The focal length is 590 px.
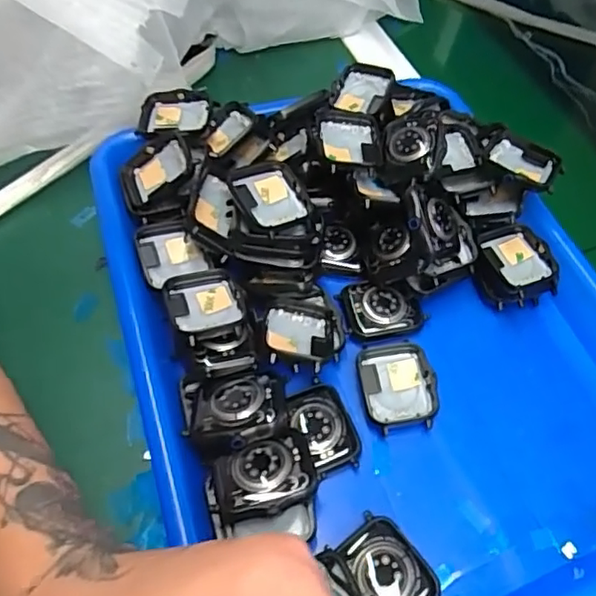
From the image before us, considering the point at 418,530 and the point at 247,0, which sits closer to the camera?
the point at 418,530

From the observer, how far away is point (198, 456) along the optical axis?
276mm

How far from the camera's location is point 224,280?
0.323 m

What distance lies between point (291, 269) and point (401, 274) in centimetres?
6.1

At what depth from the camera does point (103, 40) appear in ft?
1.110

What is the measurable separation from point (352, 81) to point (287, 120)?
71 millimetres

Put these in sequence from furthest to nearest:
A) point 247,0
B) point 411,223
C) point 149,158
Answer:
point 247,0, point 149,158, point 411,223

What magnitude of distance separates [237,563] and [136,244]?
8.23 inches

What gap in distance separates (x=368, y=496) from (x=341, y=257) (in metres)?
0.132

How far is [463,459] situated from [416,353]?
0.058 meters

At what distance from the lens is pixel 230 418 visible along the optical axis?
0.899ft

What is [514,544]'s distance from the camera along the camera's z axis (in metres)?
0.269

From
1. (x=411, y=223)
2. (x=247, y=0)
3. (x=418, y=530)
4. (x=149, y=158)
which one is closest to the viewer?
(x=418, y=530)

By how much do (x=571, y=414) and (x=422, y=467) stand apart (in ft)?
0.280

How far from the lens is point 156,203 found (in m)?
0.347

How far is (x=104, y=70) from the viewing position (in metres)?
0.352

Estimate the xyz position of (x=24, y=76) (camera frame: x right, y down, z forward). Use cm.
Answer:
(-16.7, -13.8, 38.0)

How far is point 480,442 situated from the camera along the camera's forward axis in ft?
0.982

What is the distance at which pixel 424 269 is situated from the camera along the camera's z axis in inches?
12.56

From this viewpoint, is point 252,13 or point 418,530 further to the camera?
point 252,13

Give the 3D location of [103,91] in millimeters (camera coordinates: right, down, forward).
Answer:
(-114, -124, 361)

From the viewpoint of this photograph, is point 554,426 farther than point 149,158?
No

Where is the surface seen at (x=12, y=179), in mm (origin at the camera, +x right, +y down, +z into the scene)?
(-166, -71, 367)
